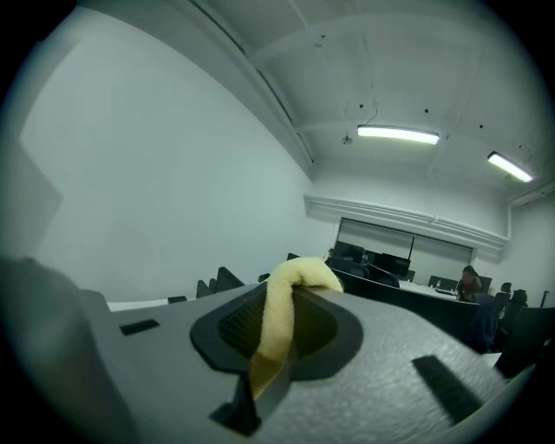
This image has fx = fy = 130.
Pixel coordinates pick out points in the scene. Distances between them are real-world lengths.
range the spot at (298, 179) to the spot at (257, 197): 50.4 inches
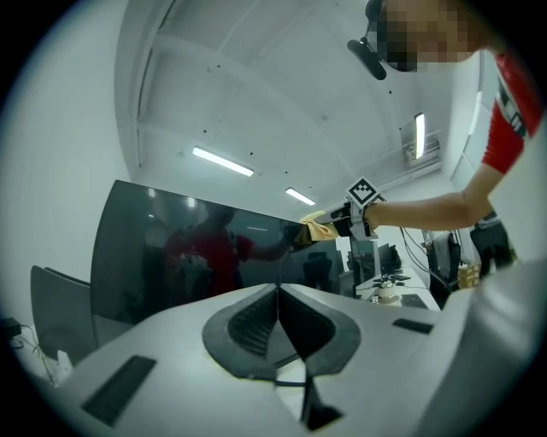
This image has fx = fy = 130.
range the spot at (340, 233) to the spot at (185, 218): 15.8 inches
